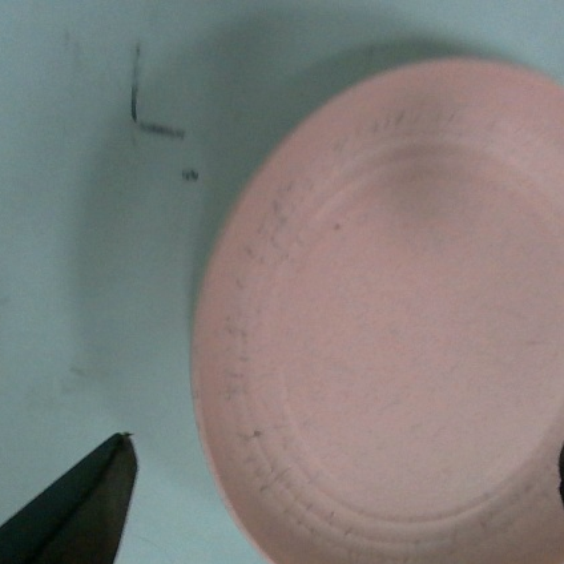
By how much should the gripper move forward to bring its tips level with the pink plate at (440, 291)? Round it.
0.13 m more.
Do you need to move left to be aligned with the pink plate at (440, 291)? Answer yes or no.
No
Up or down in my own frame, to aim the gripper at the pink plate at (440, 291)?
It's down.
